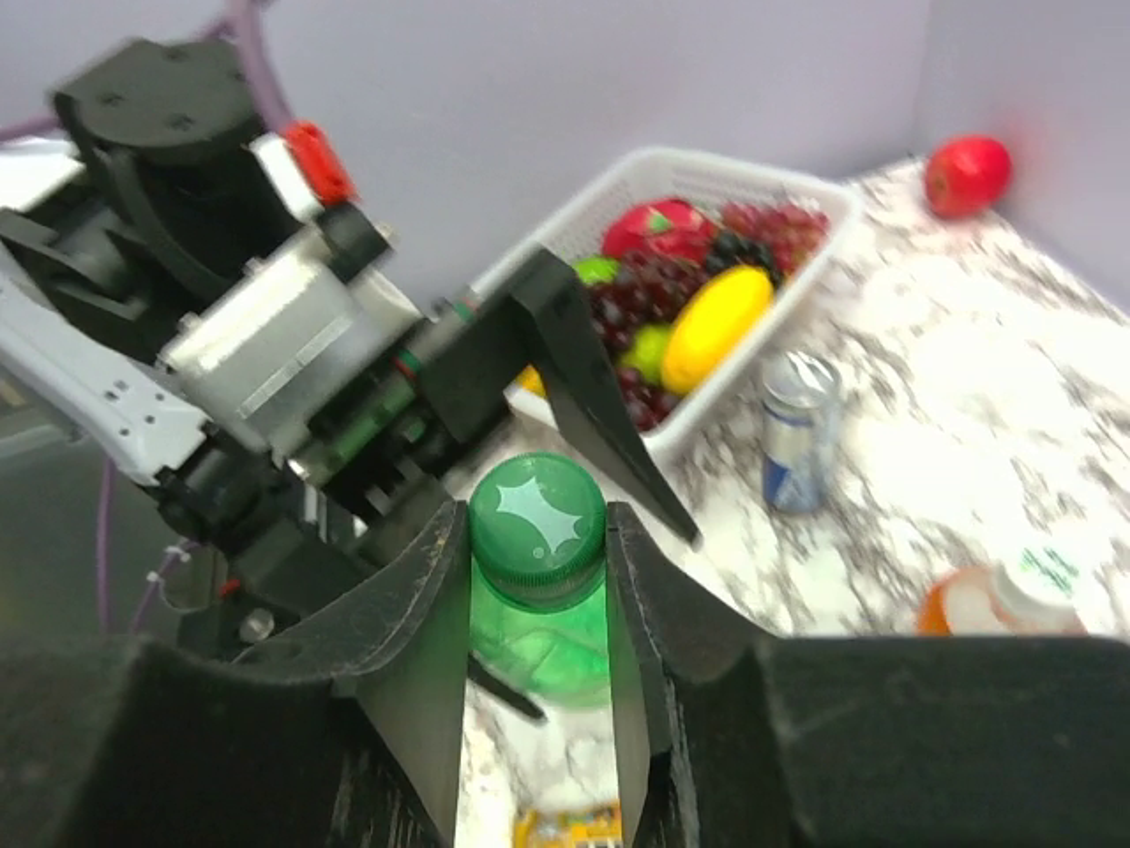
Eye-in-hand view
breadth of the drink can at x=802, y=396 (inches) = 2.0
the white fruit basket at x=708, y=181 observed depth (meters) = 0.709
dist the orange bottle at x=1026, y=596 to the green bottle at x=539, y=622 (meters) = 0.202
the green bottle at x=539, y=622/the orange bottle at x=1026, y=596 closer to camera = green bottle
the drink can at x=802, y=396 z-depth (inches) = 17.5
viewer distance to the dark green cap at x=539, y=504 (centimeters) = 13.8
